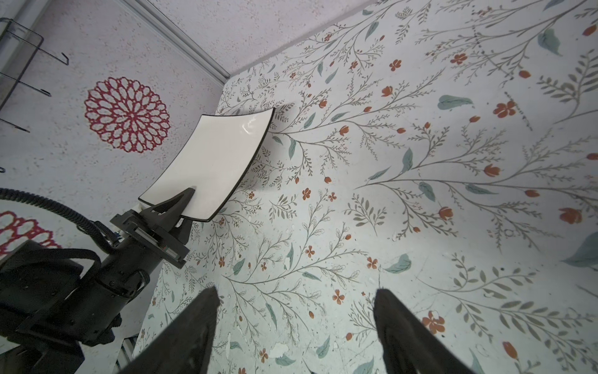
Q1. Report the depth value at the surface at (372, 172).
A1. 10.4in, roughly.

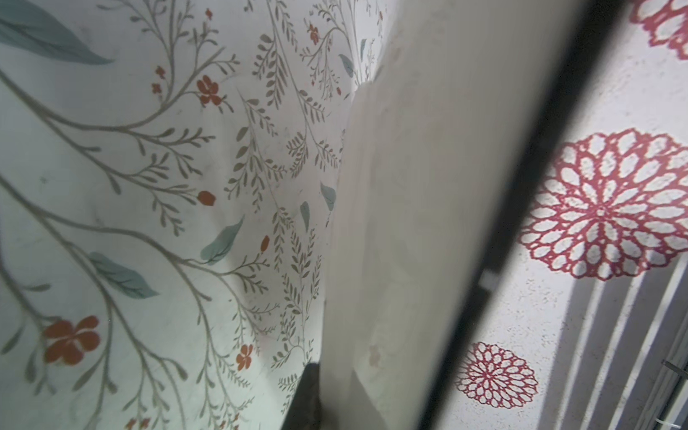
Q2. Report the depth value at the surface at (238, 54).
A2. 5.9in, roughly.

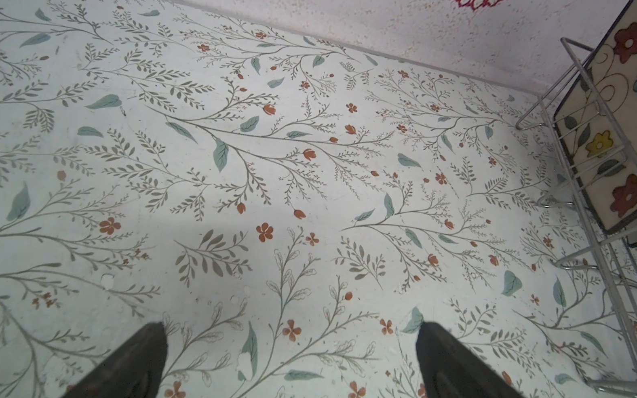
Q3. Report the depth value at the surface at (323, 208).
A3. 11.1in, roughly.

